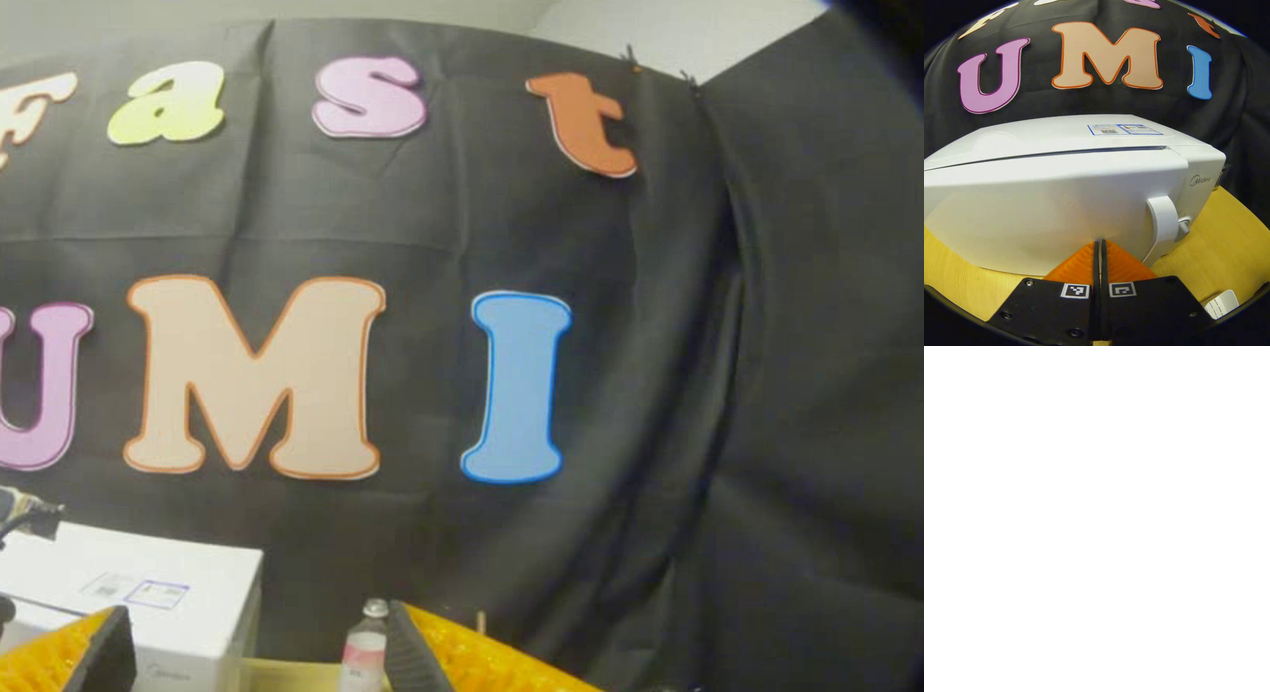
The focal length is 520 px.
Operator: If I'm looking through this camera, how far away is the spot at pixel (x=218, y=519)? Answer in a sentence.
Robot: Measured from the camera, the spot at pixel (x=218, y=519) is 60.0 cm away.
Operator: Is it the case that the spot at pixel (x=228, y=628) lies farther from the camera than the small bottle located at (x=360, y=656)? Answer yes or no.
Robot: no
Operator: For the spot at pixel (x=619, y=600) and the spot at pixel (x=288, y=448), whose distance to the camera is larger? Answer in a sentence.
Robot: Of the spot at pixel (x=619, y=600) and the spot at pixel (x=288, y=448), the one farther from the camera is the spot at pixel (x=619, y=600).
Operator: Is the spot at pixel (x=94, y=506) nearer than 30 cm to the camera or not? Answer yes or no.
Robot: no
Operator: How far off is the spot at pixel (x=218, y=519) from the small bottle located at (x=360, y=656)? Answer in a sentence.
Robot: The distance of the small bottle located at (x=360, y=656) from the spot at pixel (x=218, y=519) is about 29.7 cm.
Operator: Depth reading at the spot at pixel (x=310, y=625)? Answer in a sentence.
Robot: From where the picture was taken, the spot at pixel (x=310, y=625) is about 61.4 cm away.
Operator: What's the distance to the spot at pixel (x=197, y=556) from the camera position? Answer in a sentence.
Robot: Relative to the camera, the spot at pixel (x=197, y=556) sits at a depth of 45.8 cm.
